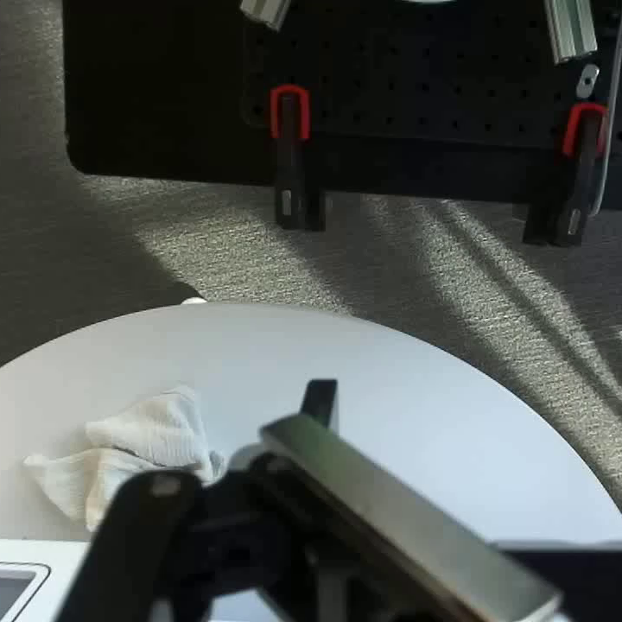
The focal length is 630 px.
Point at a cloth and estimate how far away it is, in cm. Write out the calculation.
Pixel: (151, 440)
Edge pixels: (45, 495), (203, 430)
Size in pixels = sqrt((203 - 45)**2 + (495 - 430)**2) = 171 px
Physical size ~ 18.7 cm
Depth = focal length * physical size / size in pixels = 630 * 18.7 / 171 = 68.9 cm
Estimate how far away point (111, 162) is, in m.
0.50
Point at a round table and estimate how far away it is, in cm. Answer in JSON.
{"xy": [389, 364], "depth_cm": 68.0}
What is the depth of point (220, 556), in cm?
10.8
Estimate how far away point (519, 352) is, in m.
1.42
